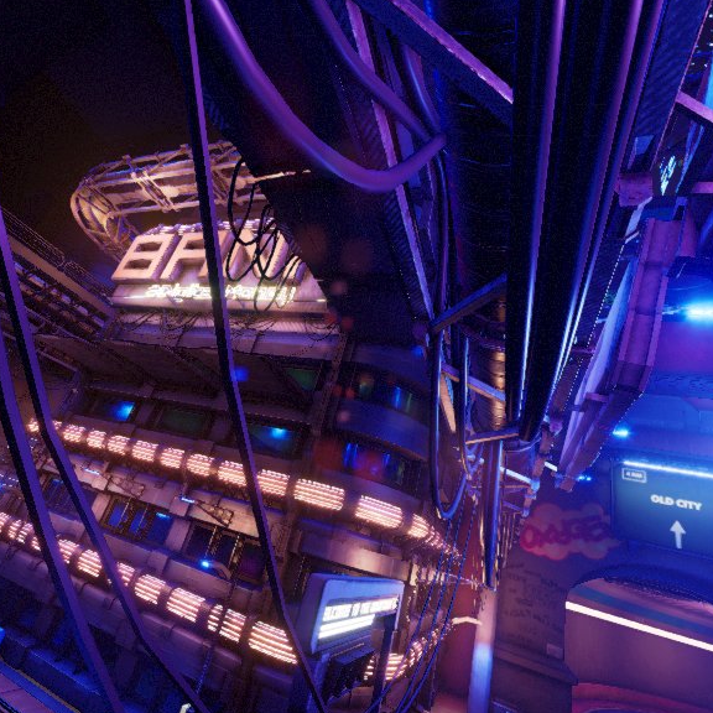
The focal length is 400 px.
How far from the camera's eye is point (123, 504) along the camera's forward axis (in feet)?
59.4

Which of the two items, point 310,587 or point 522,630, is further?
point 522,630

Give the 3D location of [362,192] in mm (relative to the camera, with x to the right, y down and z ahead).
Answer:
(24, -838, 2039)

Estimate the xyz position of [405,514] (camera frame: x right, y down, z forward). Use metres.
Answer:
(1.79, 5.90, 14.80)

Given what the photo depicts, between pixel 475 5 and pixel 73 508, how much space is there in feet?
78.3

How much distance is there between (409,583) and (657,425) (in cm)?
2948

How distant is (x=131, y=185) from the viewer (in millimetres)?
25272

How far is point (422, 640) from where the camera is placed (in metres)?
18.2

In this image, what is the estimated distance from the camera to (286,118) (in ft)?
4.27

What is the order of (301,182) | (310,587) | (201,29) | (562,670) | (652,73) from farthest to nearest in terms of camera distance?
(562,670), (301,182), (310,587), (652,73), (201,29)

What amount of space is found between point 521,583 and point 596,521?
7213 millimetres

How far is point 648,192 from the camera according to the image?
2.93 meters

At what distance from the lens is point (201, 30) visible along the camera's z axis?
1.01 metres

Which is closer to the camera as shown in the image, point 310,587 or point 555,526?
point 310,587

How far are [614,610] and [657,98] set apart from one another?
63.5m

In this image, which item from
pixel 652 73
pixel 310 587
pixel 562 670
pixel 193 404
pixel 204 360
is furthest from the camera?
pixel 562 670

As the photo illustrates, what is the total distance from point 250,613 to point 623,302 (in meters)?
13.7

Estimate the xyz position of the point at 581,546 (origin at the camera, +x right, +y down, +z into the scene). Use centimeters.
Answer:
(1645, 1400, 2964)

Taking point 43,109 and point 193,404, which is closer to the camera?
point 193,404

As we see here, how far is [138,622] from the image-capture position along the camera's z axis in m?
1.38

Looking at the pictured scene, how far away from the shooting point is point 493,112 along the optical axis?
270 centimetres

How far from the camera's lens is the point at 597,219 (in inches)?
84.1

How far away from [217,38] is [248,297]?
63.4 ft
